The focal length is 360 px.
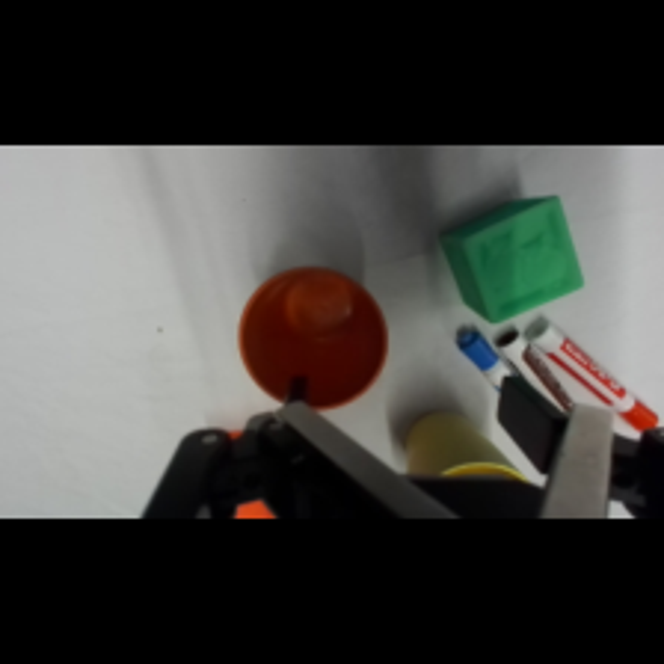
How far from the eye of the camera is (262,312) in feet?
0.725

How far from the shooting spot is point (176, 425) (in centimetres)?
29.9

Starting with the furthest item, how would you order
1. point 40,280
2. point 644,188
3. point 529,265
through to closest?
point 40,280 → point 644,188 → point 529,265

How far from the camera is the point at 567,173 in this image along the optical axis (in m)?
0.238

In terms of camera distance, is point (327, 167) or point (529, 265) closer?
point (529, 265)

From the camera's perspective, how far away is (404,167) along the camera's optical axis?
240 mm

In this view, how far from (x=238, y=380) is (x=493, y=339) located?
200 millimetres

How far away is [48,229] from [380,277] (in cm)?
24.1

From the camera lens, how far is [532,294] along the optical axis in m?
0.211

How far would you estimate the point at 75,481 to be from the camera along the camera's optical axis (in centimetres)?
31.8

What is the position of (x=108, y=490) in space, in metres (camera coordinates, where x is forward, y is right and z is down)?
(0.320, -0.201, 0.138)

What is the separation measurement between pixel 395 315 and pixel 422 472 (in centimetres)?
11.1

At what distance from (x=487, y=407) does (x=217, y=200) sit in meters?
0.257

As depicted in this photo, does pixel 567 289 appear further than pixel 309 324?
No

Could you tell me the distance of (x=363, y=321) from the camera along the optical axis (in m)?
0.249

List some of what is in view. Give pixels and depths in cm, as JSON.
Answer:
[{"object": "orange cup", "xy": [312, 336], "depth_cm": 27.2}, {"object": "green block", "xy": [514, 256], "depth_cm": 20.6}, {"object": "yellow cup", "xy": [452, 449], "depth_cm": 23.2}]

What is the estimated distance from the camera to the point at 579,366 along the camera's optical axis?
0.259m

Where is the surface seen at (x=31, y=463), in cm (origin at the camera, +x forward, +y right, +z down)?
(31.4, -26.5, 11.2)
